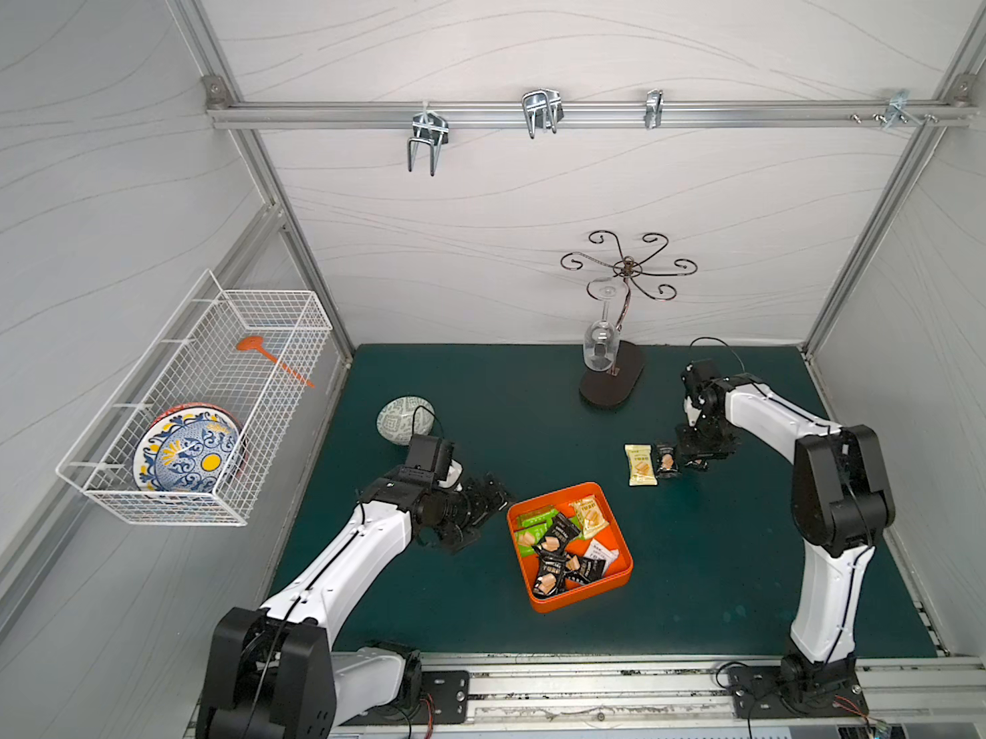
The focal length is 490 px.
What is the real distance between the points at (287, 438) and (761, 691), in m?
0.797
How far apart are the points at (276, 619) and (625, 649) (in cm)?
55.6
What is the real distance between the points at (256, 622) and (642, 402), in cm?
86.6
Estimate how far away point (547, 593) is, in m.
0.818
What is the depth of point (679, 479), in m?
1.011
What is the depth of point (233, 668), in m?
0.411
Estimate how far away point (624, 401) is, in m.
1.118
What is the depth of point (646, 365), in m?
1.190
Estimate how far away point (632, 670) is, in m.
0.783
